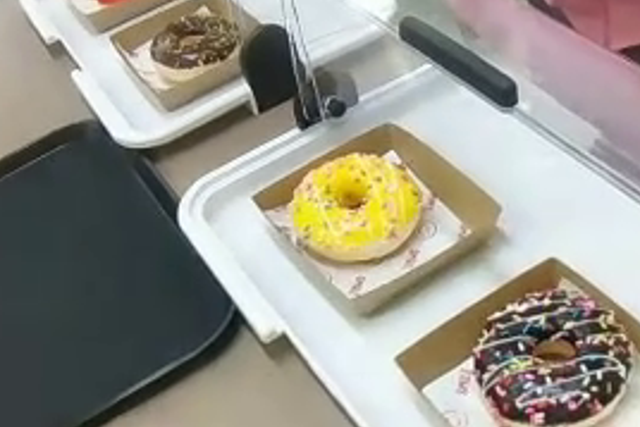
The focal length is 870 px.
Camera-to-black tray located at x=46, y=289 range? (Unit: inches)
About 27.2 inches.

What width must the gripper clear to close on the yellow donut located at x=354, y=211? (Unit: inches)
About 3.7 inches.

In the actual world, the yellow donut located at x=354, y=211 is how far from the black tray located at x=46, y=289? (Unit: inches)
About 11.0 inches.

